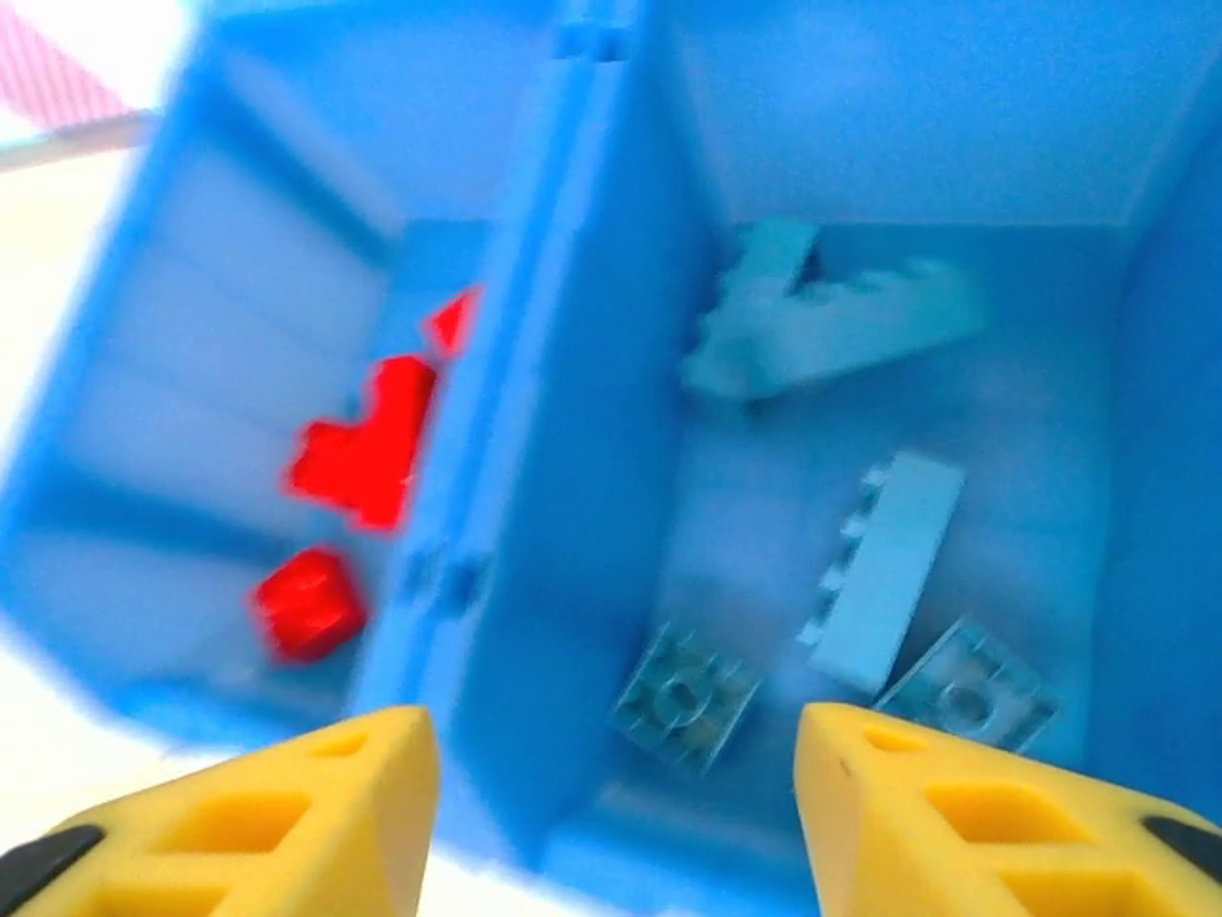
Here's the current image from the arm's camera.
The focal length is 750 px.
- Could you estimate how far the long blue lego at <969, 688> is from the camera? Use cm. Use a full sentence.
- The camera is separated from the long blue lego at <969, 688> by 19.5cm.
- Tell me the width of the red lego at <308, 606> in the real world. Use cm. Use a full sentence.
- Measured across, the red lego at <308, 606> comes to 3.7cm.
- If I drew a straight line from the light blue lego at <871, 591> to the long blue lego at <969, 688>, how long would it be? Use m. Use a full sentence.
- Between the light blue lego at <871, 591> and the long blue lego at <969, 688>, the distance is 0.035m.
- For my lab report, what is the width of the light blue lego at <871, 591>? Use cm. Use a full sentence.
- A grasp on the light blue lego at <871, 591> requires a jaw opening of about 2.0cm.
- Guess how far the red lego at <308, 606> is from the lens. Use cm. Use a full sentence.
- In camera coordinates, the red lego at <308, 606> has a depth of 27.2cm.
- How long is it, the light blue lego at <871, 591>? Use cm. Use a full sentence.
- The estimate for the length of the light blue lego at <871, 591> is 6.3cm.
